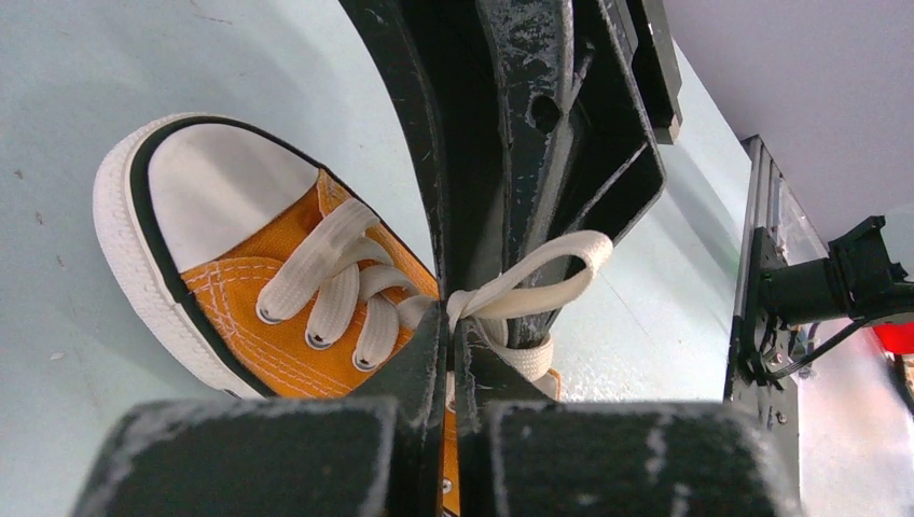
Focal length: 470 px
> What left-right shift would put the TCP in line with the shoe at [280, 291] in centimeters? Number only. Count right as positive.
-5
